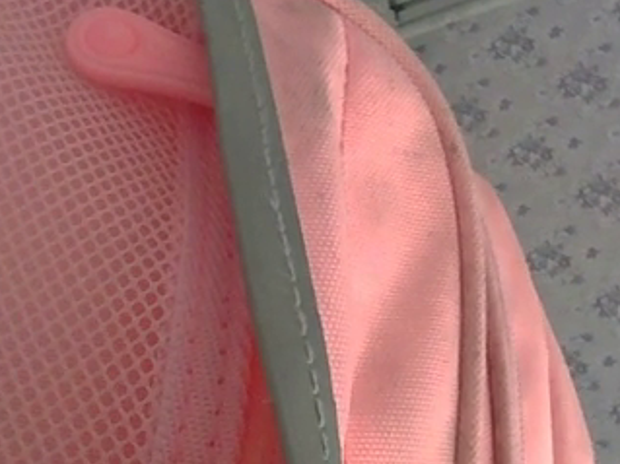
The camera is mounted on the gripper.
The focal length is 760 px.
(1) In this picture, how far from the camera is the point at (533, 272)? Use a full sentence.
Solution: The camera sees the point at (533, 272) at a depth of 841 millimeters.
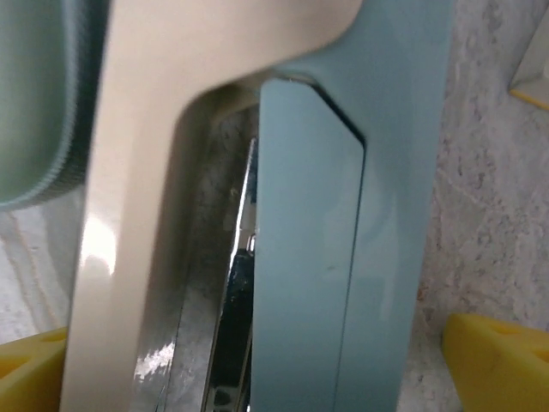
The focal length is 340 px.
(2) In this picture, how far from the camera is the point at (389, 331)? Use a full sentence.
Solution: The camera sees the point at (389, 331) at a depth of 60 millimeters.
